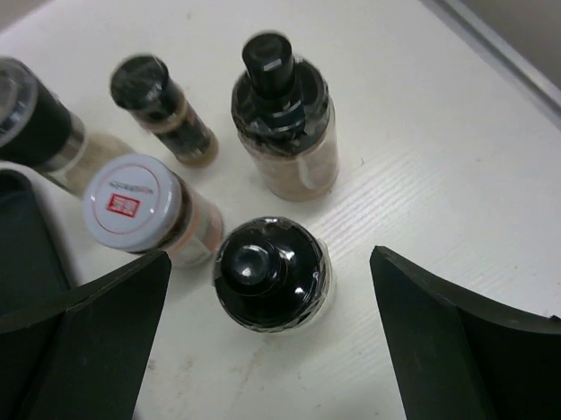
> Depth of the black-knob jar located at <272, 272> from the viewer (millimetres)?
Somewhere near 146 millimetres.
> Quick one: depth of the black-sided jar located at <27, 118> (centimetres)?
Close to 20.2 centimetres.
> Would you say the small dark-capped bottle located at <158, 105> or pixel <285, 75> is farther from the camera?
That's the small dark-capped bottle located at <158, 105>.
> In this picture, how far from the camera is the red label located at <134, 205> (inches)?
About 8.2 inches from the camera.
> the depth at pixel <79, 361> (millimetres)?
The depth is 84 millimetres.
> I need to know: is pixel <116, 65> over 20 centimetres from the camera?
yes
